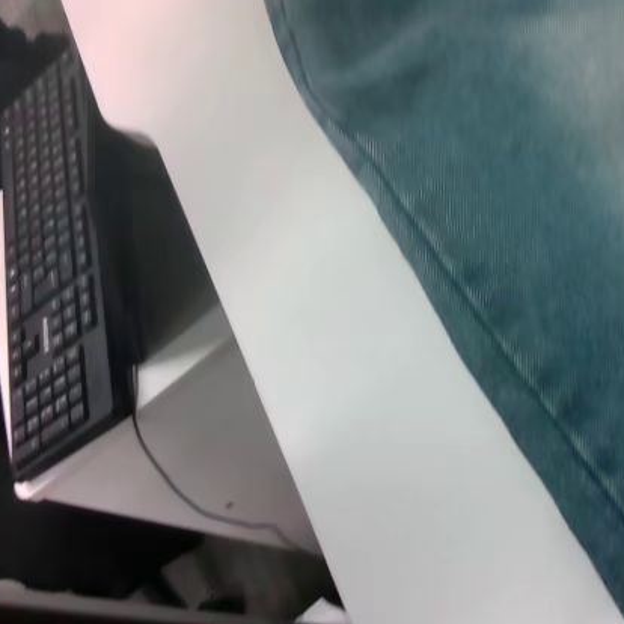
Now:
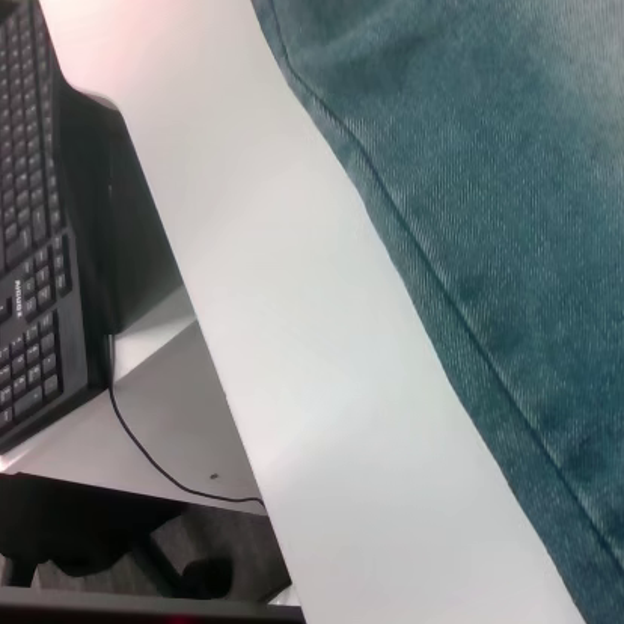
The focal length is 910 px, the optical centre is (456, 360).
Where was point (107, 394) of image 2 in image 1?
[131, 420]
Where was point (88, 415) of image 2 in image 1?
[112, 441]
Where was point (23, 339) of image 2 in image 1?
[50, 372]
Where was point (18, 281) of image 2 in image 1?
[46, 318]
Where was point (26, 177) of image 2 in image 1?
[53, 223]
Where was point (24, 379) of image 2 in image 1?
[51, 408]
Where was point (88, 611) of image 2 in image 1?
[117, 618]
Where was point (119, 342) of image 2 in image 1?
[142, 372]
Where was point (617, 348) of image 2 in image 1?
[602, 316]
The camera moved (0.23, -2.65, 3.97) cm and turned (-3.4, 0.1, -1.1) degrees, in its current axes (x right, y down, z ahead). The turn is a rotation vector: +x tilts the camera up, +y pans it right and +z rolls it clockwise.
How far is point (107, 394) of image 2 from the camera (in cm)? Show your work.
Same point in image 1: (131, 420)
Lens distortion: small
With the camera's turn undone = (131, 420) rotated by (3.4, -0.1, 1.1) degrees = (129, 360)
Disparity in y = 360 - 394 = -34 px
Pixels from centre = 360 - 360 = 0 px
Depth = (focal length * move down - pixels from centre * move ahead) / disparity = (910 * (-2.65) - 0 * 3.97) / (-34) = (-2411.5 - 0) / (-34) = -2411.5 / (-34) = 70.9 cm
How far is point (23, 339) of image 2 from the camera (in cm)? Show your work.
Same point in image 1: (50, 372)
Lens distortion: small
With the camera's turn undone = (50, 372) rotated by (3.4, -0.1, 1.1) degrees = (48, 310)
Disparity in y = 310 - 339 = -29 px
Pixels from centre = 310 - 360 = -50 px
Depth = (focal length * move down - pixels from centre * move ahead) / disparity = (910 * (-2.65) - (-50) * 3.97) / (-29) = (-2411.5 - (-198.5)) / (-29) = -2213 / (-29) = 76.3 cm
